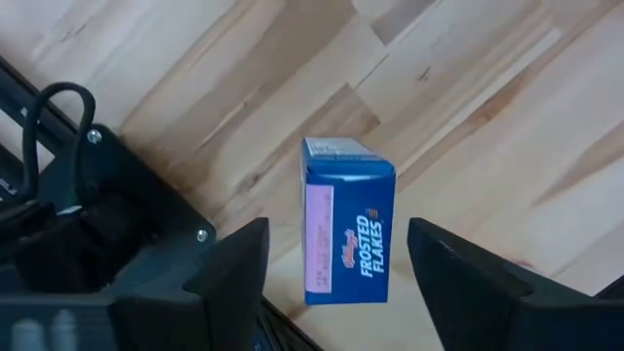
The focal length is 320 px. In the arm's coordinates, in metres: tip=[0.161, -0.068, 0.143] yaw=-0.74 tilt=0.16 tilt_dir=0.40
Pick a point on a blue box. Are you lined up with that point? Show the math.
Blue box: at (348, 223)
Spot straight below the gripper: (331, 204)
Error right in the image ≈ 0.009 m
Error up in the image ≈ -0.010 m
Image right, in the arm's axes = (cos(yaw), sin(yaw)) = (cos(-0.74), sin(-0.74)) = (0.738, -0.674)
Image up, in the arm's axes = (-sin(yaw), cos(yaw)) = (0.674, 0.738)
Move = error right × image right + error up × image up = 0.009 × (0.738, -0.674) + (-0.010) × (0.674, 0.738) = (0.000, -0.013) m
Target = tip + move = (0.161, -0.068) + (0.000, -0.013) = (0.161, -0.081) m
Distance to move = √(0.000² + (-0.013)²) = 0.013 m
Lined up (within 0.02 m)? 0.013 < 0.02, so yes
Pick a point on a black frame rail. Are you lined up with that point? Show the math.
Black frame rail: at (116, 195)
Spot straight below the gripper: (331, 204)
Error right in the image ≈ -0.150 m
Error up in the image ≈ -0.018 m (measured parallel to the ground, though from here the point appears above the landing spot)
Image right, in the arm's axes = (cos(yaw), sin(yaw)) = (cos(-0.74), sin(-0.74)) = (0.738, -0.674)
Image up, in the arm's axes = (-sin(yaw), cos(yaw)) = (0.674, 0.738)
Move = error right × image right + error up × image up = -0.150 × (0.738, -0.674) + (-0.018) × (0.674, 0.738) = (-0.123, 0.088) m
Target = tip + move = (0.161, -0.068) + (-0.123, 0.088) = (0.038, 0.020) m
Distance to move = √((-0.123)² + 0.088²) = 0.151 m
Lined up (within 0.02 m)? 0.151 ≥ 0.02, so no
